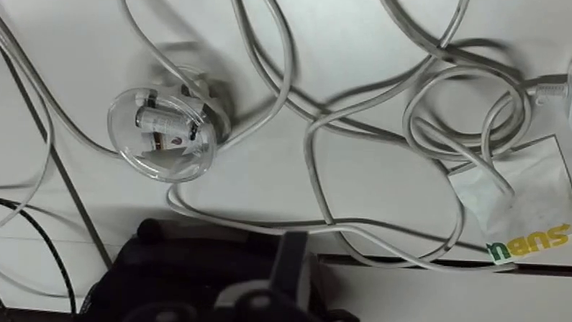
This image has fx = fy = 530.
### Please tell me the depth of the point at 234,252 as seen from the camera. I need it in millimeters.
726 mm

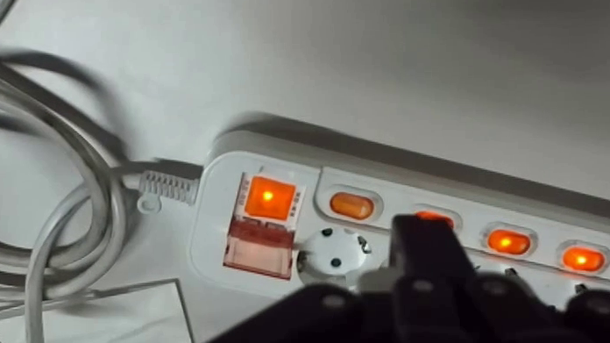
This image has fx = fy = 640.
### Please tell me the depth of the lit master switch at 270,197 as seen from the camera. I need it in millimeters.
313 mm

